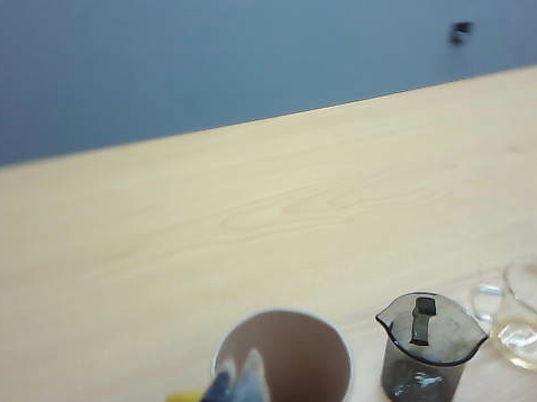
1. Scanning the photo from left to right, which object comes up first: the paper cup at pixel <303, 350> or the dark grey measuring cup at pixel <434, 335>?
The paper cup.
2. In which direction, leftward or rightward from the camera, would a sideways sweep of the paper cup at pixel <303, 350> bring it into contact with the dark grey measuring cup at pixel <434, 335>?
Rightward.
